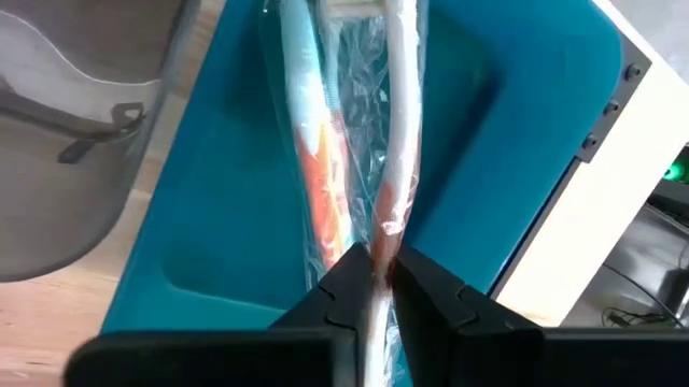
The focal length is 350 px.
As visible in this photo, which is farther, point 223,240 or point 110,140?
point 223,240

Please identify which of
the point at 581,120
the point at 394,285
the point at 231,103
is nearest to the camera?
the point at 394,285

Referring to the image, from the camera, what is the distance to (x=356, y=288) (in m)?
0.072

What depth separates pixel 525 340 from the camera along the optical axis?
0.039 m

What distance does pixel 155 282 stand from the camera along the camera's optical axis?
0.515 feet

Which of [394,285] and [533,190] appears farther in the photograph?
[533,190]

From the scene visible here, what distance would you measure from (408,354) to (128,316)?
0.137 m

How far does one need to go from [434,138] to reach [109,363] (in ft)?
0.537

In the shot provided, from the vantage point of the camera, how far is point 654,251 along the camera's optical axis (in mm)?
1497

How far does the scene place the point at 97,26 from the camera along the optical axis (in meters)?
0.120

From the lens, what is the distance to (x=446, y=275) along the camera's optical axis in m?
0.079

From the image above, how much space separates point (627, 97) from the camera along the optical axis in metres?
0.184

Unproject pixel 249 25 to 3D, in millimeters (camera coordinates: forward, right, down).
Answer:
(134, -40, -65)

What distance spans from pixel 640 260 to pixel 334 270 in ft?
6.324

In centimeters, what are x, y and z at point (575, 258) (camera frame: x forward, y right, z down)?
(26.0, 16.8, 4.9)

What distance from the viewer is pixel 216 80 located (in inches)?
5.39

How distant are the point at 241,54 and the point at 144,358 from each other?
0.416 ft
